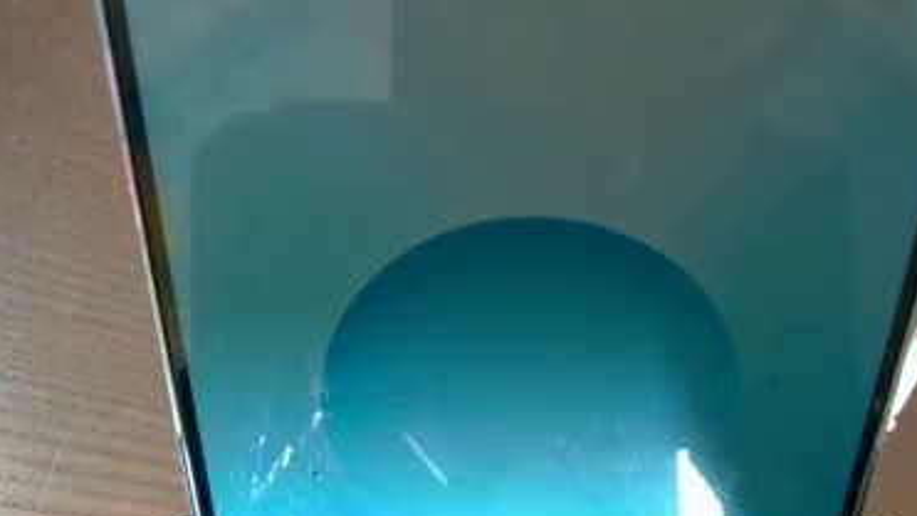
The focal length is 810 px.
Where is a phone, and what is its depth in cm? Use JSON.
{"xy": [542, 119], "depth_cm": 6.0}
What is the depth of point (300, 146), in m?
0.062
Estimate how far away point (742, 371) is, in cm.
7.1
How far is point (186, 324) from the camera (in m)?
0.070
